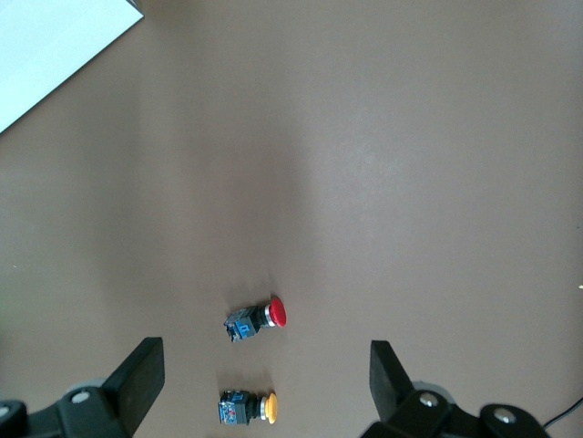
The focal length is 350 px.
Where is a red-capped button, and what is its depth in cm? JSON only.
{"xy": [260, 318], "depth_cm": 47.0}
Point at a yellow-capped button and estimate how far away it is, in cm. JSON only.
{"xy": [247, 409], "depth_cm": 50.0}
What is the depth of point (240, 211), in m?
0.479
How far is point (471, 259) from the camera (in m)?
0.466
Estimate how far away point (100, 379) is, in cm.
53.9
